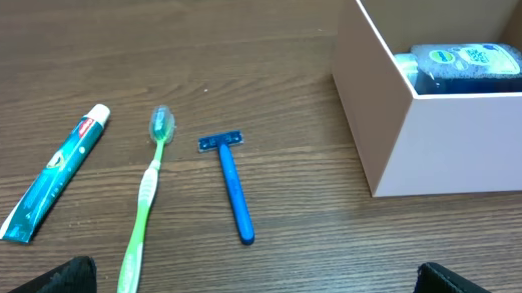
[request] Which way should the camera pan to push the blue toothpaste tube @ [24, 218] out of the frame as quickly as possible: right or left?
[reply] Right
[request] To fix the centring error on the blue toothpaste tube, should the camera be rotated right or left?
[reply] Left
